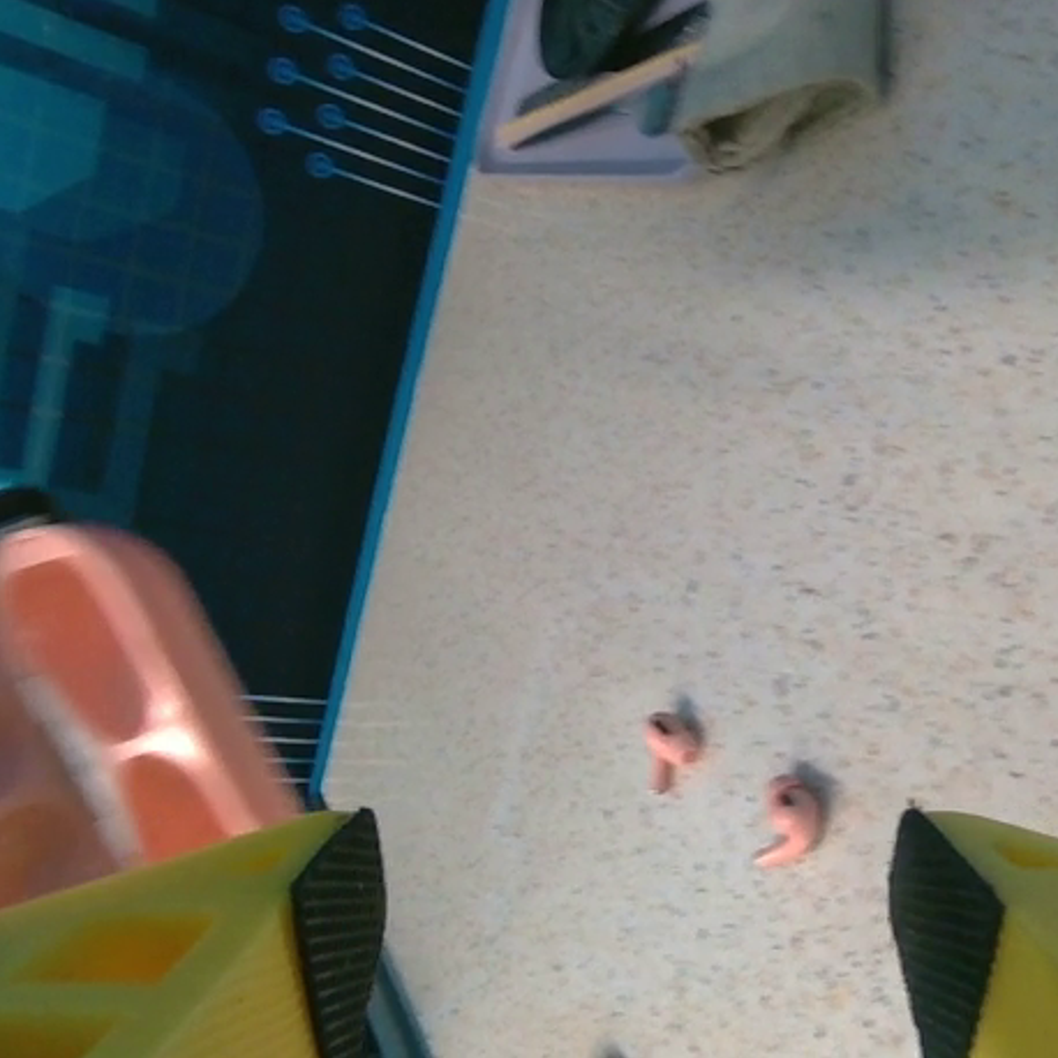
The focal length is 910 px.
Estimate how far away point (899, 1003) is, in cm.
24.4
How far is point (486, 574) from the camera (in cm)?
51.8
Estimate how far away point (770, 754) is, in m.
0.302
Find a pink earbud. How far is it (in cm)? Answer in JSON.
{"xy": [795, 816], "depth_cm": 27.1}
